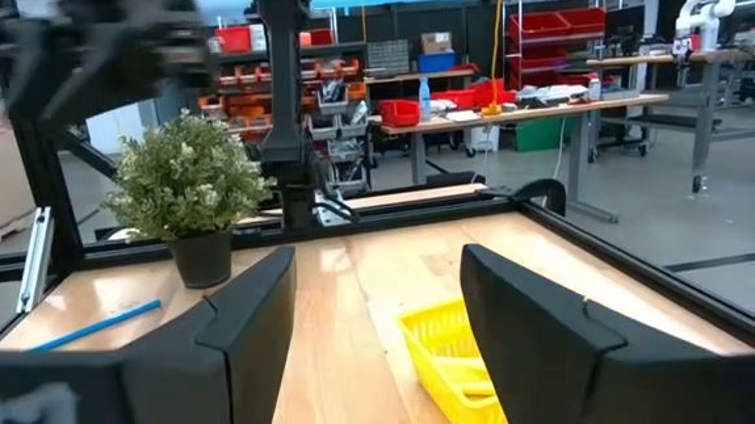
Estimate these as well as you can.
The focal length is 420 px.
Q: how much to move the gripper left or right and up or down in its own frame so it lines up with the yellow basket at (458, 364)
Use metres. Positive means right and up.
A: [0.088, -0.198]
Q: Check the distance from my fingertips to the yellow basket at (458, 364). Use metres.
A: 0.279
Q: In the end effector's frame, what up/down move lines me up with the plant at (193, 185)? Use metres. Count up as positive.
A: -0.113
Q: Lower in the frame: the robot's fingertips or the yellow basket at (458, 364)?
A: the yellow basket at (458, 364)
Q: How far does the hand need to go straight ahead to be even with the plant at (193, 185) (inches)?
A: 14.4
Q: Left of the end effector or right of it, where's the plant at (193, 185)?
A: left
